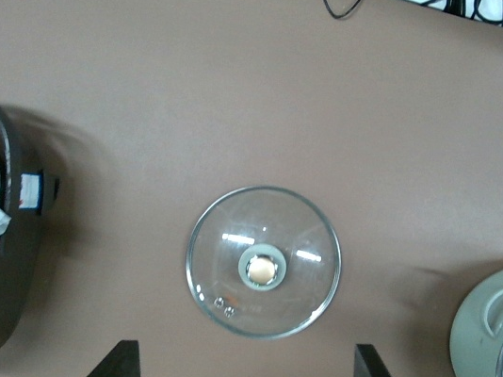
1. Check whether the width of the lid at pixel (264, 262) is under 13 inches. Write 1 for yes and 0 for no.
1
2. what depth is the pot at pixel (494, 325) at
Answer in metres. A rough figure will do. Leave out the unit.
0.47
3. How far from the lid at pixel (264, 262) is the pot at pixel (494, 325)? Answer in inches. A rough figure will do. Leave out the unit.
12
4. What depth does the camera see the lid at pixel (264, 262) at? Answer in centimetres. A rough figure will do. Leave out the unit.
53
